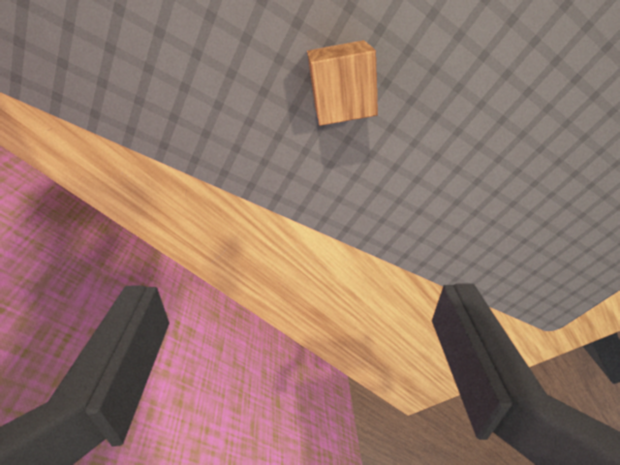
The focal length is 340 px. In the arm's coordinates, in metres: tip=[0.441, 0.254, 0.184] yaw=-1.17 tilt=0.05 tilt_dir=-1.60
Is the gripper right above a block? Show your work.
Block: at (344, 81)
Going straight down, the gripper lands at: (289, 102)
Error right in the image ≈ 0.030 m
Error up in the image ≈ 0.020 m
Image right, in the arm's axes = (cos(yaw), sin(yaw)) = (cos(-1.17), sin(-1.17)) = (0.390, -0.921)
Image up, in the arm's axes = (-sin(yaw), cos(yaw)) = (0.921, 0.390)
Move = error right * image right + error up * image up = 0.030 * (0.390, -0.921) + 0.020 * (0.921, 0.390) = (0.030, -0.020) m
New position = tip + move = (0.441, 0.254) + (0.030, -0.020) = (0.471, 0.234) m
Length of the move = sqrt(0.030^2 + (-0.020)^2) = 0.036 m
Lined up (within 0.02 m)? 0.036 >= 0.02, so no
